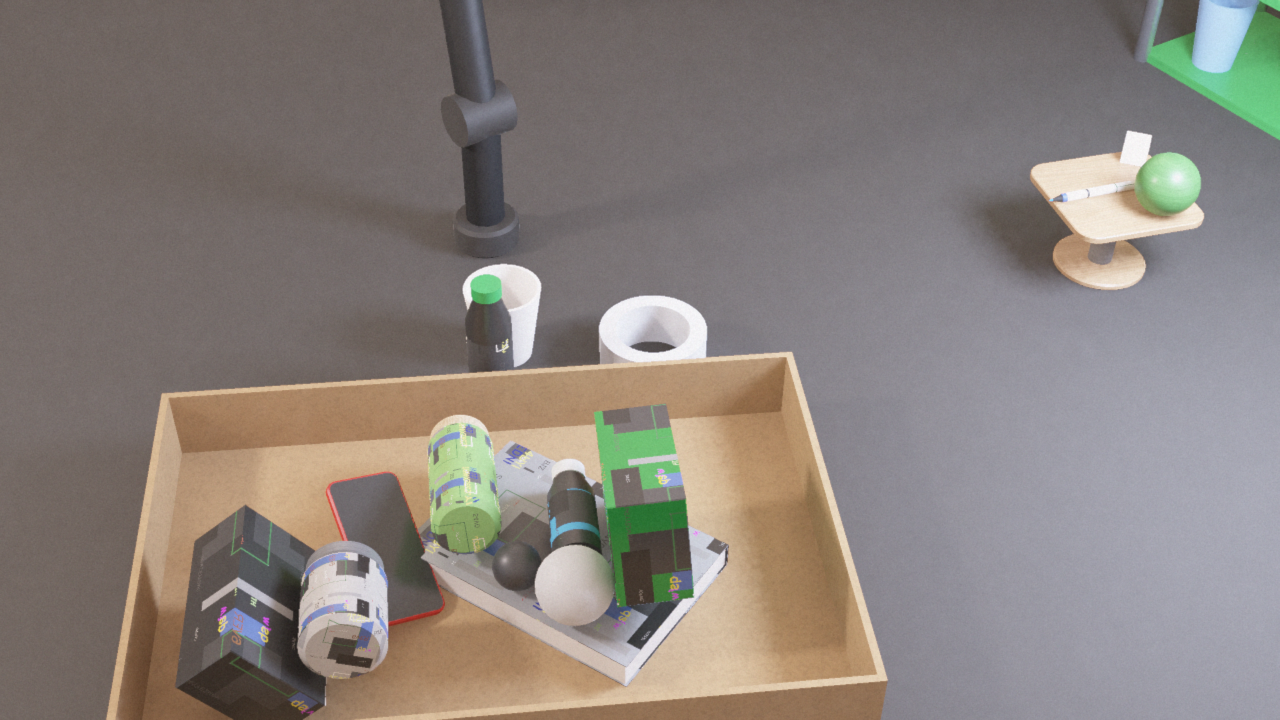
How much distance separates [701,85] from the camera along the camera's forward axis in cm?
206.2

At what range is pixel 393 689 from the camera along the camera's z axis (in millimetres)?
1314

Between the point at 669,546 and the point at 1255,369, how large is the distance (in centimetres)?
72.9

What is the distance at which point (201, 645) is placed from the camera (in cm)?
122.9

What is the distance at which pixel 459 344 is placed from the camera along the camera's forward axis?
165.8cm

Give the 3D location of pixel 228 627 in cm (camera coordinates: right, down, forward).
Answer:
(-31.7, 20.6, 121.8)

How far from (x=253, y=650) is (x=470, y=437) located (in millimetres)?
298

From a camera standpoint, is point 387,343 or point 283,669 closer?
point 283,669

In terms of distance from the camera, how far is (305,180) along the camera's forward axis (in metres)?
1.89

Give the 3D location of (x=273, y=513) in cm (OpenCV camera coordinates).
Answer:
(-34.0, 14.2, 146.5)

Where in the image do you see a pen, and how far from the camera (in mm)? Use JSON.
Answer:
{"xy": [1094, 191], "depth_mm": 1703}

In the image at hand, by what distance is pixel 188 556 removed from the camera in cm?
142.3

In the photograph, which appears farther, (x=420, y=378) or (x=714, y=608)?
(x=420, y=378)

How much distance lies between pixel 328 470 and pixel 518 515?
206mm

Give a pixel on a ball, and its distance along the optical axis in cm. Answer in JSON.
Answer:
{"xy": [1167, 184], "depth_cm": 163.8}

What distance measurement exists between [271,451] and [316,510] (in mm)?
96

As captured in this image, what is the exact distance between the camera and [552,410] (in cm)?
154.4

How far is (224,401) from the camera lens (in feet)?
4.88

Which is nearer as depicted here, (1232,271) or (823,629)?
(823,629)
